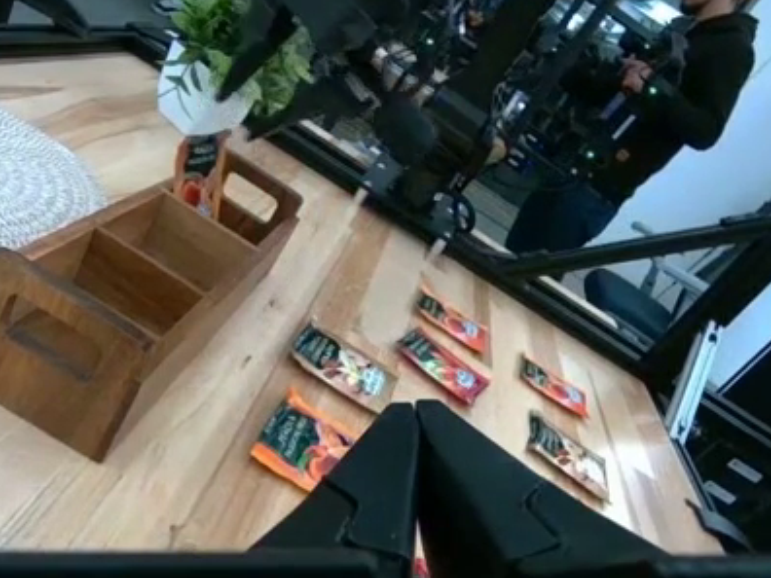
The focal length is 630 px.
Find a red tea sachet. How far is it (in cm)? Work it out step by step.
Location: (423, 349)
Opposite edges: (404, 337), (477, 393)
Size in the image = √((477 - 404)² + (393 - 337)²) = 92 px
True size ≈ 7.3 cm
Distance = focal length · true size / size in the image = 630 · 7.3 / 92 = 50.0 cm
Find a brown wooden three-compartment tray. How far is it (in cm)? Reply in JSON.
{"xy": [90, 310], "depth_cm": 23.8}
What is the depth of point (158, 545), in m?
0.25
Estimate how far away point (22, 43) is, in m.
0.55
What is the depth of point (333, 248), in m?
0.59
